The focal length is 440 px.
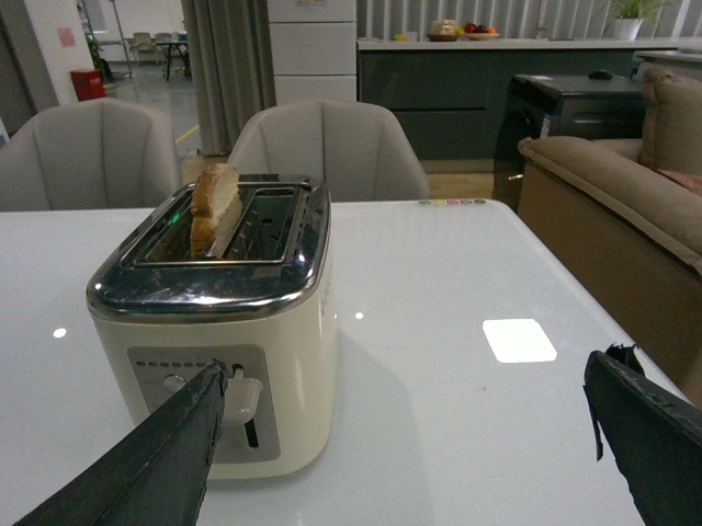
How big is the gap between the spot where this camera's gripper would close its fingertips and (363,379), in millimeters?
369

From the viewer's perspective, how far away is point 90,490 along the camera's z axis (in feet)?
0.21

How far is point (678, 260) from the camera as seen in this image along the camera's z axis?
3.187 feet

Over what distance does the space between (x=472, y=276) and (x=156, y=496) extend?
59.8 cm

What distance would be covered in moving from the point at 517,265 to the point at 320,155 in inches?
21.91

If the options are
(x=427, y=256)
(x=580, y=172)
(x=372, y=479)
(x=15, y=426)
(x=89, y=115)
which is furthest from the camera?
(x=580, y=172)

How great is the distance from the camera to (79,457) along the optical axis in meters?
0.38

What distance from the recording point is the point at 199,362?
25.8cm

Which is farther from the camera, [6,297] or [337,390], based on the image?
[6,297]

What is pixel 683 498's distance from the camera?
0.07 meters

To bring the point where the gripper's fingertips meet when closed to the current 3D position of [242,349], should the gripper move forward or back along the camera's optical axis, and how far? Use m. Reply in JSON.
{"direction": "forward", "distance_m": 0.156}

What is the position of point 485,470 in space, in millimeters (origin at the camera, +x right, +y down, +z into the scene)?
(112, 171, 366)

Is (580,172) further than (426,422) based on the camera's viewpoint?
Yes

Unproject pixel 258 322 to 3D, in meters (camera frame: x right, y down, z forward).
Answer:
(-0.054, 0.031, 0.252)

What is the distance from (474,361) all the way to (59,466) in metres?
0.41

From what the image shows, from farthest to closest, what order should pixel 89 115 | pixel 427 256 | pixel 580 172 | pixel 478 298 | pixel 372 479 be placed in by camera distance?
pixel 580 172, pixel 89 115, pixel 427 256, pixel 478 298, pixel 372 479

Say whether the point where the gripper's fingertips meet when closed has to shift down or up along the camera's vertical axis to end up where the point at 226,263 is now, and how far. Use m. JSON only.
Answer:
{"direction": "up", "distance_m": 0.025}

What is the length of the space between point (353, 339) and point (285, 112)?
0.69 m

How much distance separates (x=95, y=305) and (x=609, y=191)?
1.31 meters

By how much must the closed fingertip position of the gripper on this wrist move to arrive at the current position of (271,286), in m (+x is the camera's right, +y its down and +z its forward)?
(-0.057, -0.011, 0.163)

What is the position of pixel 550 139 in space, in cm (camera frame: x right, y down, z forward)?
(72.0, -46.9, 158.2)

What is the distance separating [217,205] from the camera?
0.34m

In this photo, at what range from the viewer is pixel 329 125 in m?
1.02

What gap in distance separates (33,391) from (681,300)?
119.1 cm

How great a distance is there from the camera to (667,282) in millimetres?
1006

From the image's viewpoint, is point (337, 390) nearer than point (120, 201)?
Yes

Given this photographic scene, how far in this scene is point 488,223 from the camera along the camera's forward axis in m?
0.78
